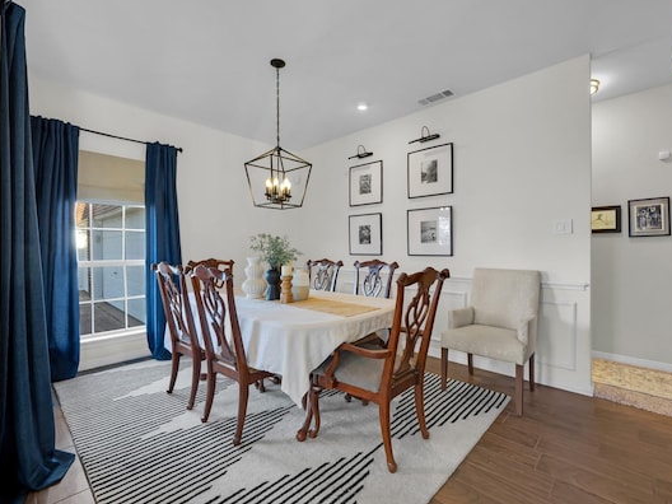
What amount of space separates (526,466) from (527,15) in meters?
2.79

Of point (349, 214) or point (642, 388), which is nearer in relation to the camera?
point (642, 388)

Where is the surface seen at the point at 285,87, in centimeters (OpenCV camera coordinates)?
(-48, -158, 322)

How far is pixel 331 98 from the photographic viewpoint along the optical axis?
3450 millimetres

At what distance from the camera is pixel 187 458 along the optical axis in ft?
6.12

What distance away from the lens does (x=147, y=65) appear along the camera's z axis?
2.87m

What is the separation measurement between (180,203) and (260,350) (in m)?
2.76

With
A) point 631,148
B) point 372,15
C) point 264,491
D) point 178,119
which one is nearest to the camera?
point 264,491

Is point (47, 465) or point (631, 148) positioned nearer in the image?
point (47, 465)

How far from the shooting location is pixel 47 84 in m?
3.12

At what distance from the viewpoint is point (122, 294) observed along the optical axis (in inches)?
145

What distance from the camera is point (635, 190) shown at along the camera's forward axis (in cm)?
321

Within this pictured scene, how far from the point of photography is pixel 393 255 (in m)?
3.99

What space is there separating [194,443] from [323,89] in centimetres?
311

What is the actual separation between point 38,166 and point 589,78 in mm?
4656

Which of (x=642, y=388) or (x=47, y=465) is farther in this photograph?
(x=642, y=388)

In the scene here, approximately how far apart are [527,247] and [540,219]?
0.26 m

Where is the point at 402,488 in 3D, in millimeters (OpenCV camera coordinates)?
(331, 1157, 1594)

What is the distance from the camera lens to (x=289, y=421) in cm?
222

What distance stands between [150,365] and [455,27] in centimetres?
402

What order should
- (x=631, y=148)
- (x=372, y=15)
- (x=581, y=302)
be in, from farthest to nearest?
(x=631, y=148) → (x=581, y=302) → (x=372, y=15)

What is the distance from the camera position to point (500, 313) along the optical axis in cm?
287

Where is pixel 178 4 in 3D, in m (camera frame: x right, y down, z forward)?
(-0.99, -1.57, 2.16)
